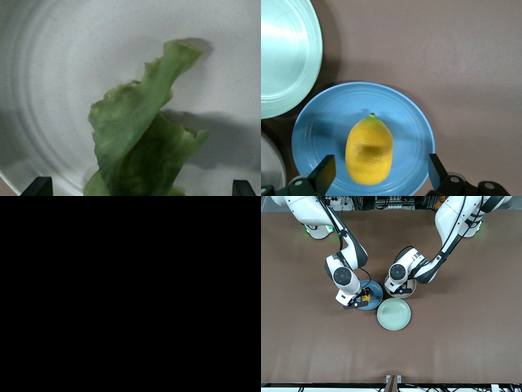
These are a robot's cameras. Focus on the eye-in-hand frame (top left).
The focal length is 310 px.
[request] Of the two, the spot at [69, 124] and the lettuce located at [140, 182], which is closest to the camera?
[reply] the lettuce located at [140, 182]
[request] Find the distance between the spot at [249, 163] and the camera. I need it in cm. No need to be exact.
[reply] 17 cm
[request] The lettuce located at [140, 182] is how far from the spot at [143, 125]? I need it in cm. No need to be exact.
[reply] 3 cm
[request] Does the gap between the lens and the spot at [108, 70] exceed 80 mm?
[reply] yes
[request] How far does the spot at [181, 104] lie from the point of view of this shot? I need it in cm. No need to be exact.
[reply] 16 cm
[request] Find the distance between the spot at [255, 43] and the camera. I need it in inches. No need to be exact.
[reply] 5 in
